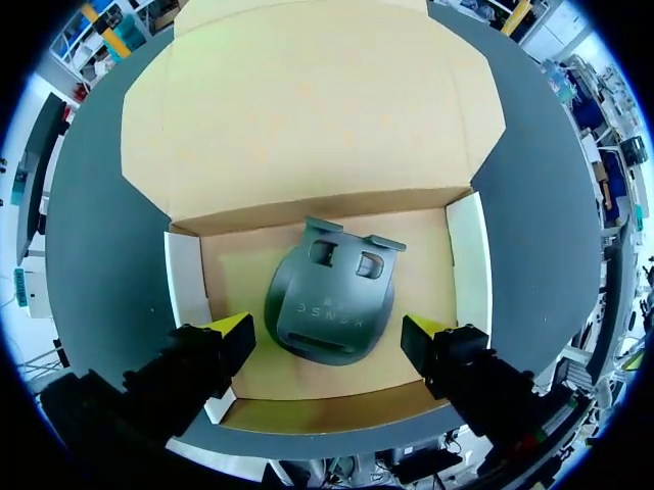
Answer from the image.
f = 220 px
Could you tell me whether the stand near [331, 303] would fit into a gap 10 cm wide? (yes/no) yes
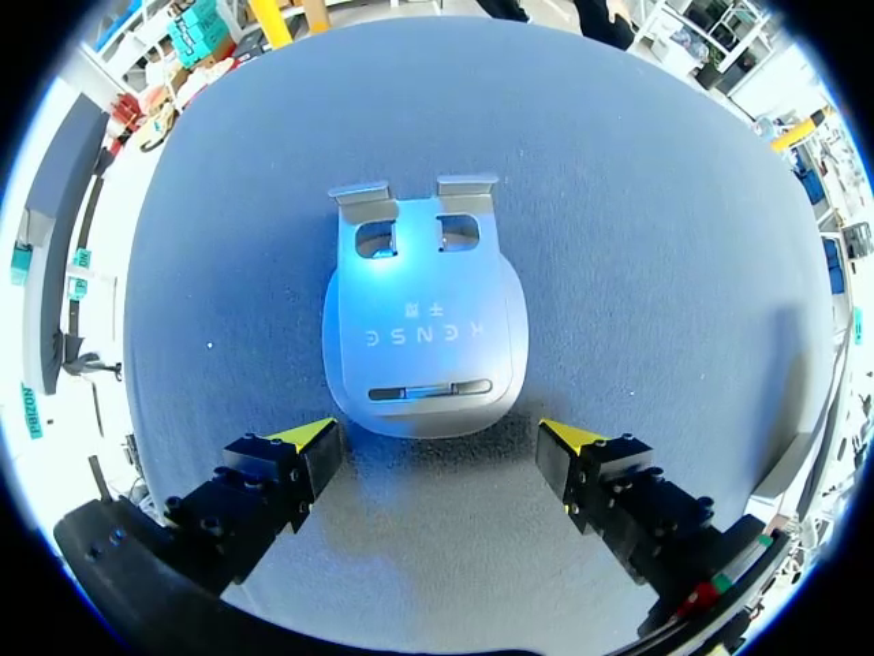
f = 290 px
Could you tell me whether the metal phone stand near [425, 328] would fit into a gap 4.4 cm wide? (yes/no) no
